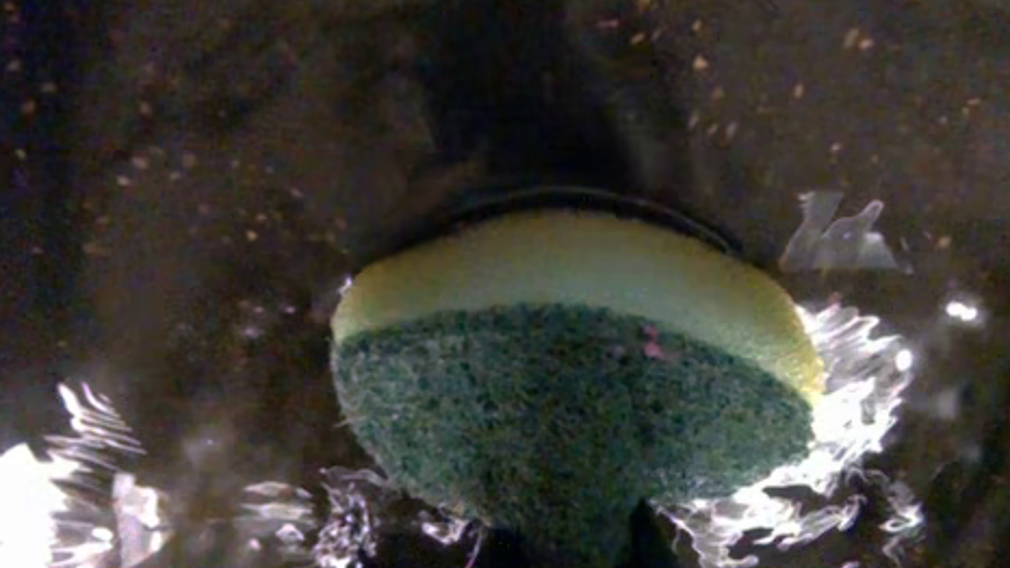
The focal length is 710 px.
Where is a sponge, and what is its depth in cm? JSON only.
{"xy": [577, 367], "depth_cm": 7.8}
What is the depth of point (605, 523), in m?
0.080
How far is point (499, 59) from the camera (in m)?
0.083
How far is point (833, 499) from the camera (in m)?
0.102
